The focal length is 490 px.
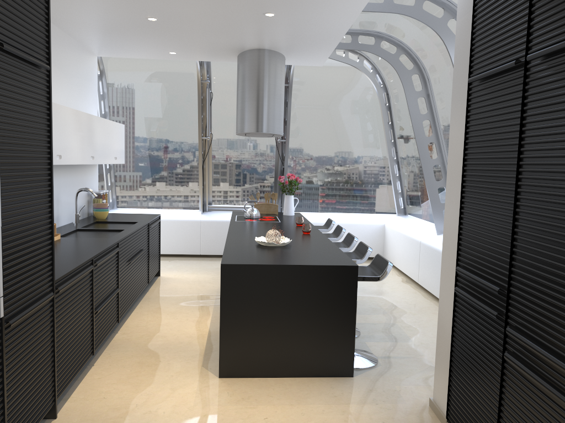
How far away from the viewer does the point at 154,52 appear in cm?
599

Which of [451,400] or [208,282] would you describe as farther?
[208,282]

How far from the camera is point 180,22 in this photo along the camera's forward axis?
4.67 meters

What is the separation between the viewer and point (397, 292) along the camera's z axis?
244 inches

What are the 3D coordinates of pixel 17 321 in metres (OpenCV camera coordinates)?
(-1.30, 0.54, 2.40)

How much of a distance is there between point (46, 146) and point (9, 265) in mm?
753

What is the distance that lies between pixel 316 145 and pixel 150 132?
2728 millimetres

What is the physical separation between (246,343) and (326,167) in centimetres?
514

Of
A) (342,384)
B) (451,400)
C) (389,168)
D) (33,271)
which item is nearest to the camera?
(33,271)

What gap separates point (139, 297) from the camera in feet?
18.5

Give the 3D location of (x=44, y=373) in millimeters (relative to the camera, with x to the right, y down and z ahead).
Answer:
(-1359, 926, 2799)

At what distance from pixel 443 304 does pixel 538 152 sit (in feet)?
4.34

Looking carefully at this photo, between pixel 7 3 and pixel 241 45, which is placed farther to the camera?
pixel 241 45

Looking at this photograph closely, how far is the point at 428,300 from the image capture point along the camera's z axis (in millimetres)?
5873

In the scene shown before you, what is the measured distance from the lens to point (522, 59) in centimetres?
225

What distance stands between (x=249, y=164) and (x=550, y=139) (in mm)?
6443

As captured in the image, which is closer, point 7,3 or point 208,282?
point 7,3

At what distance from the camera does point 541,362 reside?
2039mm

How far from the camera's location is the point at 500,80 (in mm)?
2455

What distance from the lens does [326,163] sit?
829cm

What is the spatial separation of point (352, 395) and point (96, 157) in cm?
361

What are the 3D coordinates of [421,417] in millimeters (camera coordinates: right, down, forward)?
(887, 1316, 3117)

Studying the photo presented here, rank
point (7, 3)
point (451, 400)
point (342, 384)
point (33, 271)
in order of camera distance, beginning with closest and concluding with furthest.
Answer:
point (7, 3), point (33, 271), point (451, 400), point (342, 384)
